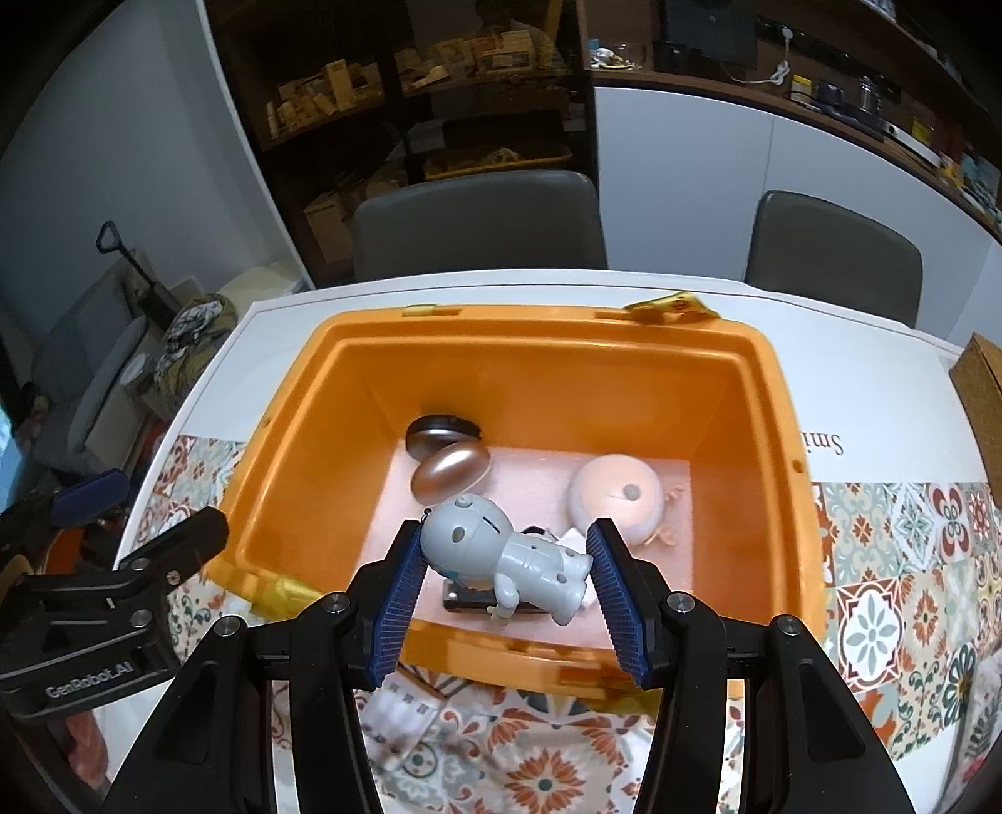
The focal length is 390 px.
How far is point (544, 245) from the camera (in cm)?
50.4
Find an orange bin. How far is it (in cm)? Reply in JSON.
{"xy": [771, 401], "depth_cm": 16.4}
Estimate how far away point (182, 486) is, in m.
0.372
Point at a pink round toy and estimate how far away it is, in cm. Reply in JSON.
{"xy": [617, 495], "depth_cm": 25.2}
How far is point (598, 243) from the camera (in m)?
0.492
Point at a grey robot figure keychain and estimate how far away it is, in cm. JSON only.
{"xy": [501, 558], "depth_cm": 10.3}
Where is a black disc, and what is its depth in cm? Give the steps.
Position in the image: (439, 432)
Edge pixels: (405, 444), (470, 421)
Size in the image = √((470 − 405)² + (444 − 421)²) = 69 px
True size ≈ 5.4 cm
Distance from the camera = focal length × true size / size in the image = 390 × 5.4 / 69 = 30.5 cm
